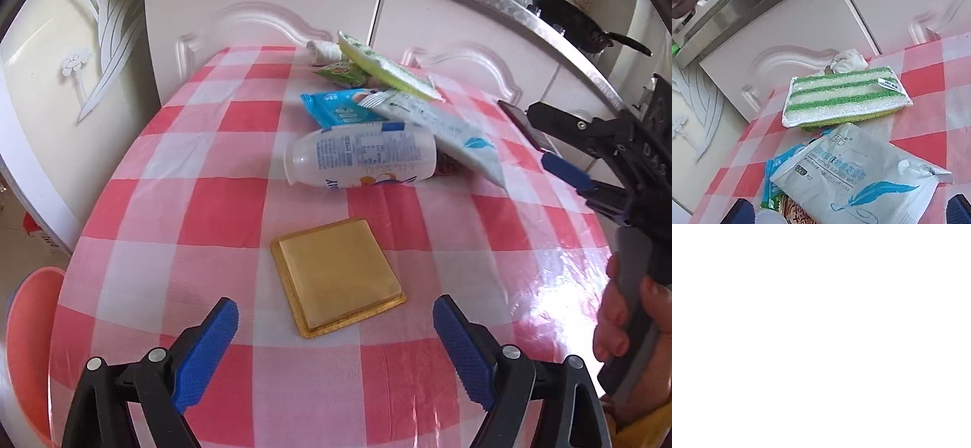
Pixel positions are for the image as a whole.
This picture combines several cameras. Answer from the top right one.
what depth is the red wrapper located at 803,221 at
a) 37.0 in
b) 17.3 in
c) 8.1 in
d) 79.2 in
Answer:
c
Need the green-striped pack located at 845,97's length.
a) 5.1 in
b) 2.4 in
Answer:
a
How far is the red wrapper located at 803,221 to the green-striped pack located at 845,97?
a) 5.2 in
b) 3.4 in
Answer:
a
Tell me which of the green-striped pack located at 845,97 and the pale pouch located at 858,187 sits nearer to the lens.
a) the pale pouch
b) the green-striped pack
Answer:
a
